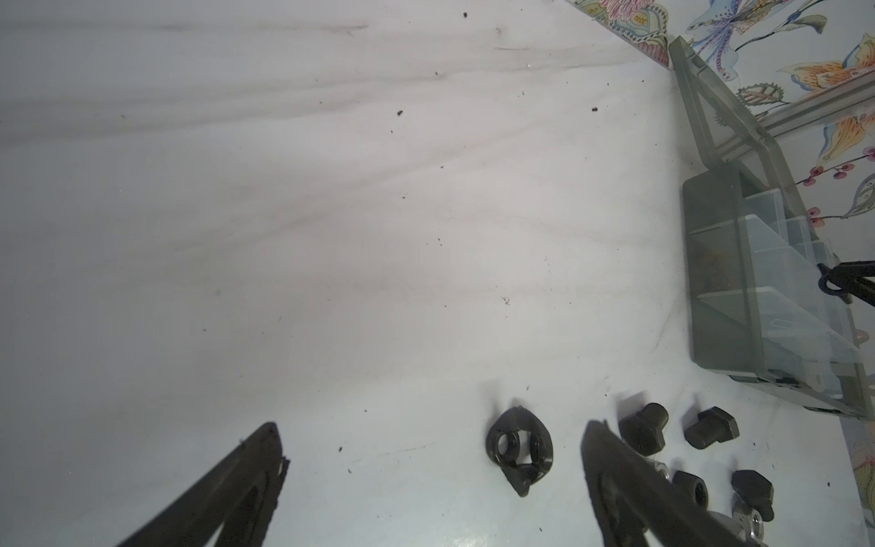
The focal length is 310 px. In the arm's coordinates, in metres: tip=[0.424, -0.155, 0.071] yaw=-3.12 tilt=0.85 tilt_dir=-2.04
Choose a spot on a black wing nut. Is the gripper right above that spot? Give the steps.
Black wing nut: at (518, 450)
Spot straight below the gripper: (374, 409)
Error right in the image ≈ 0.082 m
Error up in the image ≈ -0.026 m
Image right, in the arm's axes = (cos(yaw), sin(yaw)) = (cos(-3.12), sin(-3.12)) = (-1.000, -0.022)
Image up, in the arm's axes = (-sin(yaw), cos(yaw)) = (0.022, -1.000)
Move = error right × image right + error up × image up = 0.082 × (-1.000, -0.022) + (-0.026) × (0.022, -1.000) = (-0.083, 0.024) m
Target = tip + move = (0.424, -0.155) + (-0.083, 0.024) = (0.341, -0.131) m
Length of the move = √((-0.083)² + 0.024²) = 0.086 m
Lined up (within 0.02 m)? 0.086 ≥ 0.02, so no
